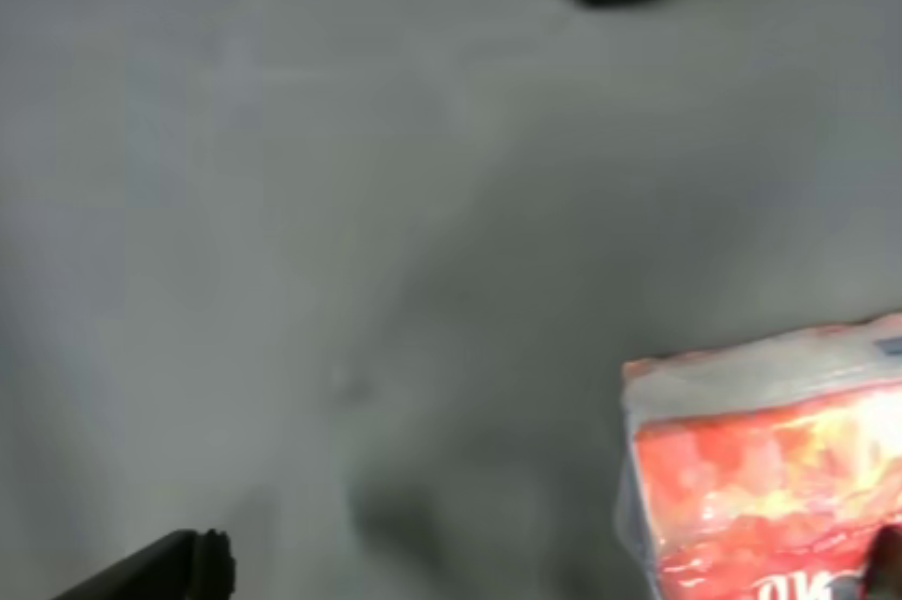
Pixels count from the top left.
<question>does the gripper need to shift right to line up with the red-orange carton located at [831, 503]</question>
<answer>yes</answer>
